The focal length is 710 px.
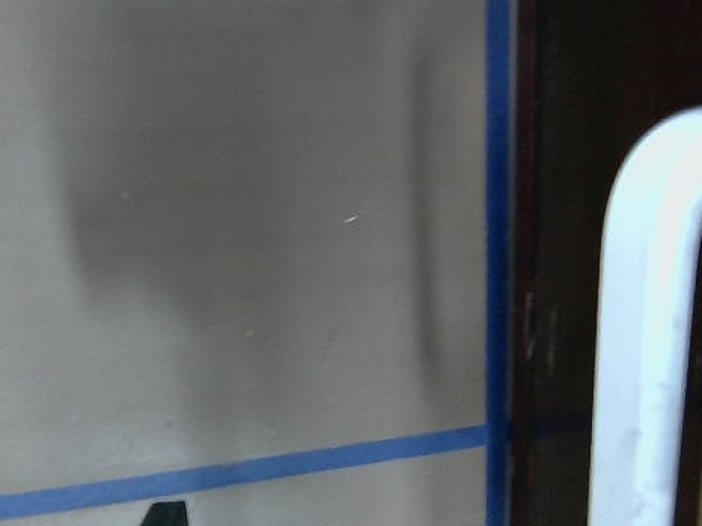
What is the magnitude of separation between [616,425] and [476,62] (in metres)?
0.18

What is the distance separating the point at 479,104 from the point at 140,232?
0.14m

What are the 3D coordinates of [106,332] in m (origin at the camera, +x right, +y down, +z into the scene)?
(-0.092, 0.026, 0.262)

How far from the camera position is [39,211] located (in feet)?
0.81

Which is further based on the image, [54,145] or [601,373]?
[54,145]

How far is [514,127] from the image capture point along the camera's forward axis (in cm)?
28.4

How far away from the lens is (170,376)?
272 mm

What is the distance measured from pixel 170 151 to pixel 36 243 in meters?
0.06

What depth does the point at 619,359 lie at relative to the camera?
13.8 cm

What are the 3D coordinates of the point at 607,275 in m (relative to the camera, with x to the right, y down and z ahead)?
(0.053, 0.003, 0.146)

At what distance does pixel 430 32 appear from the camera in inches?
10.62

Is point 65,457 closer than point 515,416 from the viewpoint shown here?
Yes

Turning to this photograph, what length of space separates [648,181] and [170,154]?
0.17 meters

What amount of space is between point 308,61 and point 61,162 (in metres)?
0.10

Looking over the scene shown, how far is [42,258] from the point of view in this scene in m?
0.25

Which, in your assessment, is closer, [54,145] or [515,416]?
[54,145]

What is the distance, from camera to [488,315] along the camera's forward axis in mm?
303

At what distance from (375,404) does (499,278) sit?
2.95 inches

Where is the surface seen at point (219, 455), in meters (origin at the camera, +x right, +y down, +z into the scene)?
(-0.054, 0.079, 0.283)

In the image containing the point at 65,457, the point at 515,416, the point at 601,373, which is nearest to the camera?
the point at 601,373

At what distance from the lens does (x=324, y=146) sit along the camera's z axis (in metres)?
0.27

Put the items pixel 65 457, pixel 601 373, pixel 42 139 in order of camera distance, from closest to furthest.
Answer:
pixel 601 373 → pixel 42 139 → pixel 65 457

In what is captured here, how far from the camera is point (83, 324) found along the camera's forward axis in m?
0.26
